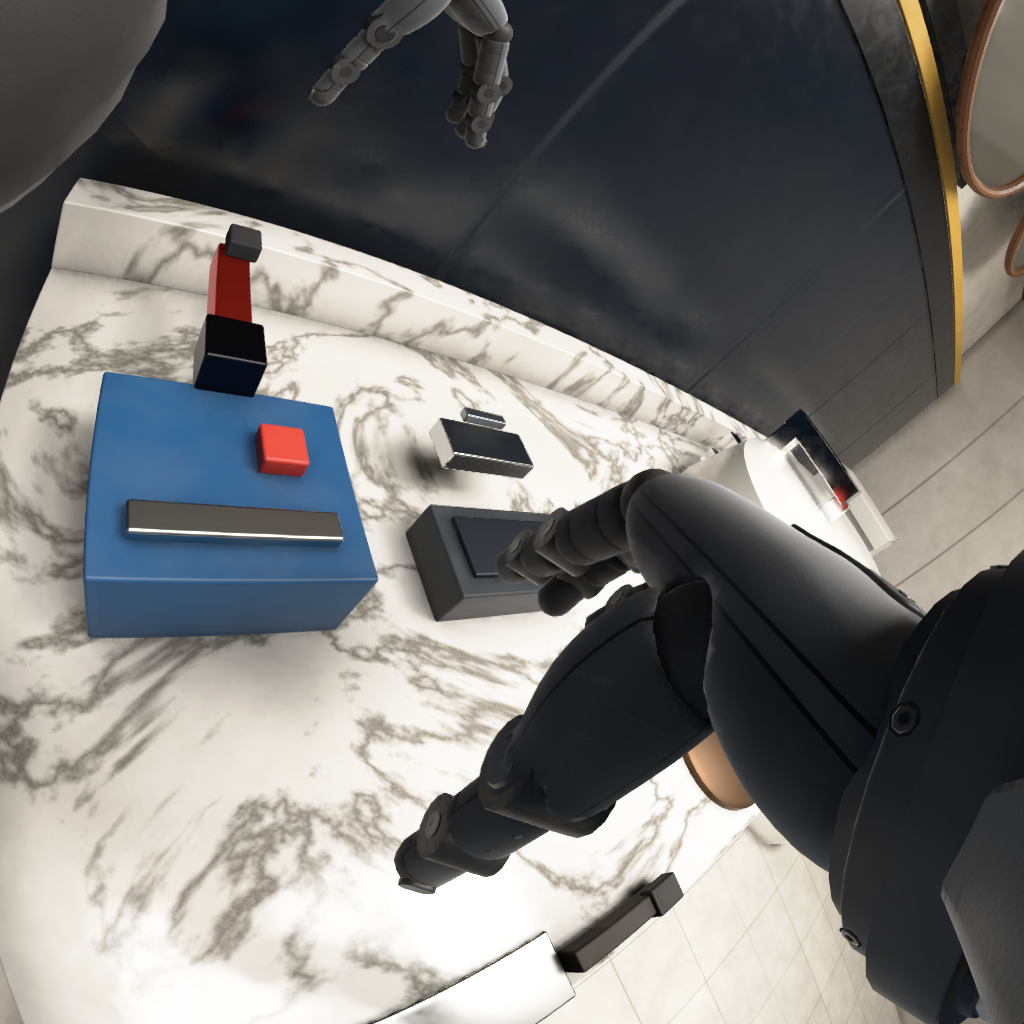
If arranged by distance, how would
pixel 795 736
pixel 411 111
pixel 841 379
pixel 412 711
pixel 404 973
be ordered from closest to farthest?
pixel 795 736, pixel 404 973, pixel 412 711, pixel 411 111, pixel 841 379

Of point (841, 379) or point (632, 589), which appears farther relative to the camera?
point (841, 379)

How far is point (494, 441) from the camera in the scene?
396mm

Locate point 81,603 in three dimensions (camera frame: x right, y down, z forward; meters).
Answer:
(-0.209, 0.044, 0.197)

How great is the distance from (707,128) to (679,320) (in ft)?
1.114

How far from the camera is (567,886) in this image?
0.881 feet

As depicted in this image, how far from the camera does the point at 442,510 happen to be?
1.153ft

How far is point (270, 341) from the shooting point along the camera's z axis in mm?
394

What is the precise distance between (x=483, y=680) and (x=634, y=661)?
267 mm

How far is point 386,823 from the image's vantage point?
235mm

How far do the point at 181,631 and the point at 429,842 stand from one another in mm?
178

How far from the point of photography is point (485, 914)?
0.230 m

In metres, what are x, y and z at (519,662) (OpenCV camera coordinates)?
(0.005, 0.105, 0.363)

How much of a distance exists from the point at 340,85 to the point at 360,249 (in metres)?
0.261

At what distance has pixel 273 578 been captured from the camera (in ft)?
0.711

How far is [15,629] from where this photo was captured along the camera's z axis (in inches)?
6.52

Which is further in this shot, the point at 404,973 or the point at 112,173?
the point at 112,173

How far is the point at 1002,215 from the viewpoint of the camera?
2.937ft

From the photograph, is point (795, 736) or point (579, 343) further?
point (579, 343)

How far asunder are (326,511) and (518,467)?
7.01 inches

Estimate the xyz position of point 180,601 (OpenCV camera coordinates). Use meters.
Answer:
(-0.143, 0.039, 0.198)

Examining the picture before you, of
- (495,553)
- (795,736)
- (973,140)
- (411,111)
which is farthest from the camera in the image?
(973,140)

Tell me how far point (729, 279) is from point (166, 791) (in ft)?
2.949
